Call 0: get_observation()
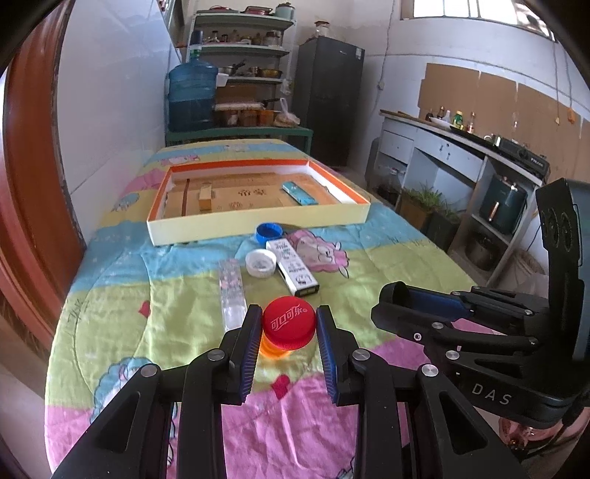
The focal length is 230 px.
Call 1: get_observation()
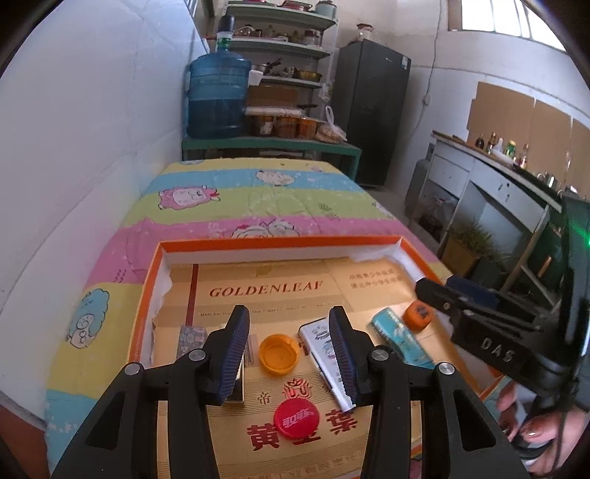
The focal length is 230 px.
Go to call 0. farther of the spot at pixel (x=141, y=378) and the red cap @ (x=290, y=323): red cap @ (x=290, y=323)
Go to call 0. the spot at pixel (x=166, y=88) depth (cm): 77.6
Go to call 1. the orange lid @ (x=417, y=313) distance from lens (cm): 19.7
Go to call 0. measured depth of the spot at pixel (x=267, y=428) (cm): 11.0
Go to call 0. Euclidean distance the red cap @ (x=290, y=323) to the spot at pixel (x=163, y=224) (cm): 19.0
